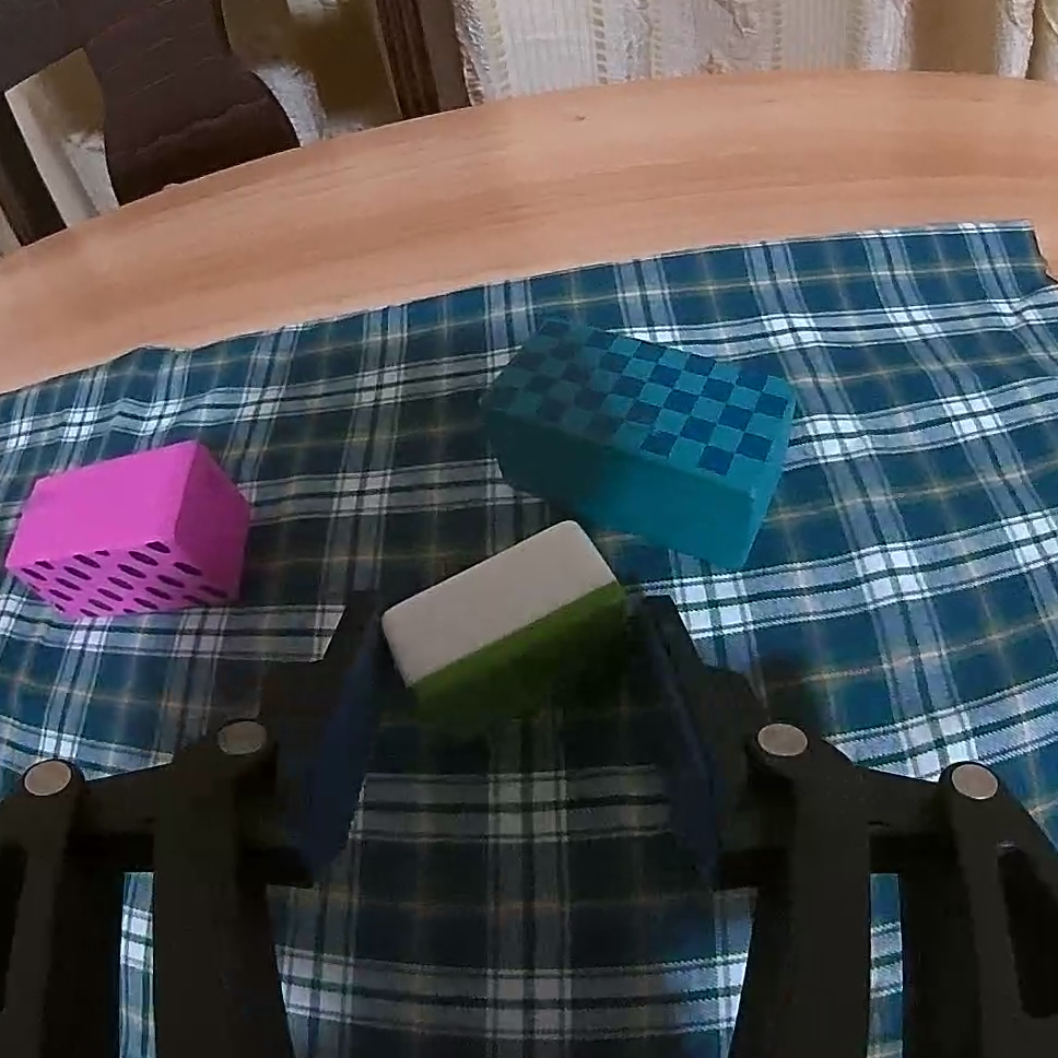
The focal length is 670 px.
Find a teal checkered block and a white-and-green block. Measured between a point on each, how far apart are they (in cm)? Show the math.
Teal checkered block: at (655, 441), depth ≈ 12.2 cm
White-and-green block: at (520, 629), depth ≈ 10.4 cm
Gap across the image ≈ 3.9 cm
Depth gap = 12.2 - 10.4 = 1.8 cm
Distance = sqrt(gap across the image^2 + depth gap^2) = sqrt(3.9^2 + 1.8^2) = 4.3 cm
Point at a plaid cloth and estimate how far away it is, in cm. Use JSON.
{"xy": [1000, 564], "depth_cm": 11.5}
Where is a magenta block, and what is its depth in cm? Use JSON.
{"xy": [132, 535], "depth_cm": 13.2}
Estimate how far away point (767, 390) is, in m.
0.125
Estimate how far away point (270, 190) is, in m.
0.302
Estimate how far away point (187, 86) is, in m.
0.364
